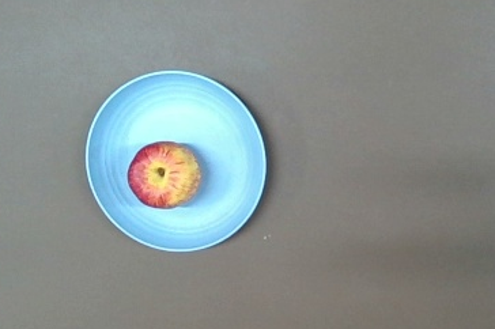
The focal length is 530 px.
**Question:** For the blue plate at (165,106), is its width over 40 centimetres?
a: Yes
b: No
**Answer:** b: No

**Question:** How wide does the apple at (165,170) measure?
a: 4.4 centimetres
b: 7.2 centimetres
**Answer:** b: 7.2 centimetres

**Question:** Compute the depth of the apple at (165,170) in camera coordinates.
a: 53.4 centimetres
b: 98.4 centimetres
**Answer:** a: 53.4 centimetres

